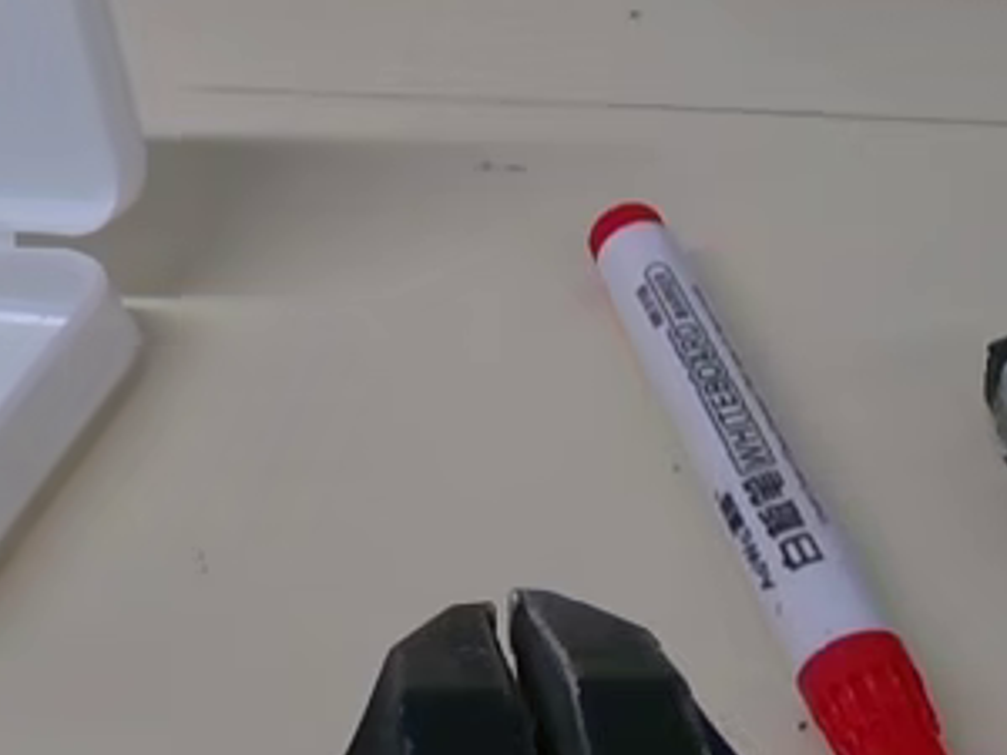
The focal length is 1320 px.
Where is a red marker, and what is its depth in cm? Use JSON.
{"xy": [860, 689], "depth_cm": 15.6}
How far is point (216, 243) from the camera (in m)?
0.29
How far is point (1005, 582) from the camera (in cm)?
18.3
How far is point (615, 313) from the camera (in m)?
0.24
